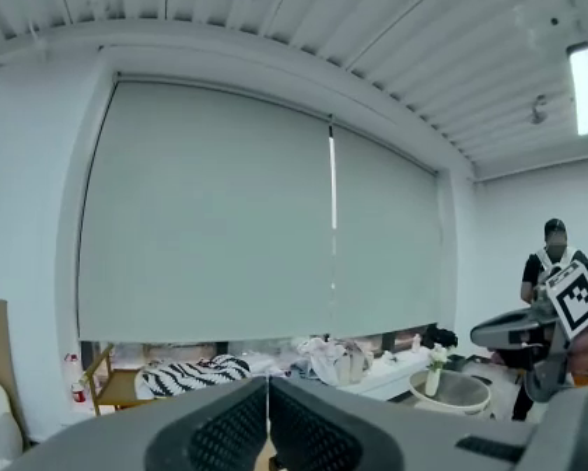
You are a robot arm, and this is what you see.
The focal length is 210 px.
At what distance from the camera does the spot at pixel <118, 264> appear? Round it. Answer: around 3 ft
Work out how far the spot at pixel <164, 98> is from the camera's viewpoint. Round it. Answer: around 4 ft
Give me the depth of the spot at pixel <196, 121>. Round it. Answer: around 4 ft
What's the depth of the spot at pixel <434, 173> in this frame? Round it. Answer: around 9 ft
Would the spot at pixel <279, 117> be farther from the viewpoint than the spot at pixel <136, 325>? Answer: yes
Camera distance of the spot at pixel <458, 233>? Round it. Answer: around 8 ft
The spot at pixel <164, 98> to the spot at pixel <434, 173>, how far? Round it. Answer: around 10 ft
